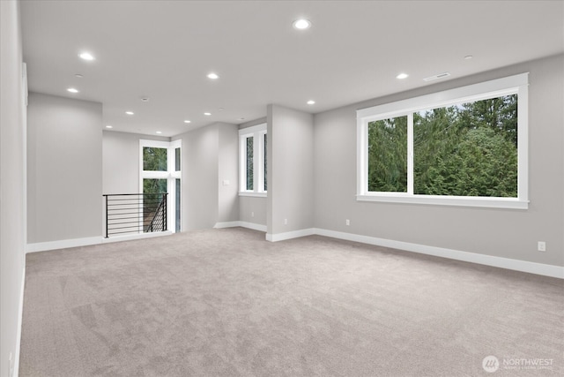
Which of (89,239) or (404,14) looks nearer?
(404,14)

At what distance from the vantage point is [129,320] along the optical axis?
248cm

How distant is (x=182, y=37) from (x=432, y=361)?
3547 millimetres

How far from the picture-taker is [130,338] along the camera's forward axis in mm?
2199

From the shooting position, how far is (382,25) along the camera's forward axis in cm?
288

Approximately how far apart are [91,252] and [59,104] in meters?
2.63

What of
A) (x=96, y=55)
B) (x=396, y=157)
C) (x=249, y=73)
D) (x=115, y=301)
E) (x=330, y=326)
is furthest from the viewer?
(x=396, y=157)

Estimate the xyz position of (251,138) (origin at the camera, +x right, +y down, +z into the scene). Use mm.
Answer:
(-782, -1292, 7676)

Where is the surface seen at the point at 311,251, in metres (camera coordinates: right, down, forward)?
(0.49, 1.04, 4.96)

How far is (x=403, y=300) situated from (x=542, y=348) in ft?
3.40

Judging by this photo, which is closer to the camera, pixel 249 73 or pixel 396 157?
pixel 249 73

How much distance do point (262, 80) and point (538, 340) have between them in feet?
13.6

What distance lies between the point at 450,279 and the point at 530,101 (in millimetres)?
2433

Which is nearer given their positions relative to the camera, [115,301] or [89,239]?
[115,301]

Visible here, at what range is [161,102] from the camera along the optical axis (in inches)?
223

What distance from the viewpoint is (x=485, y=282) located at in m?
3.42

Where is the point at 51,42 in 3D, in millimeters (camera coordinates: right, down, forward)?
(-2483, -1567, 3217)

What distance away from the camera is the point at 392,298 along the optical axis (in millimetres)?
2945

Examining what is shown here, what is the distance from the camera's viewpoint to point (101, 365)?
6.19ft

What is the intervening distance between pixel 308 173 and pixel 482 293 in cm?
392

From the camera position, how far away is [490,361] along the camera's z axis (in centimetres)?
194

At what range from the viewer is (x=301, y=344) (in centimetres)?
212

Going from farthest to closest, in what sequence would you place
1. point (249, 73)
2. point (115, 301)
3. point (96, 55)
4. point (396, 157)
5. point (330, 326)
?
1. point (396, 157)
2. point (249, 73)
3. point (96, 55)
4. point (115, 301)
5. point (330, 326)
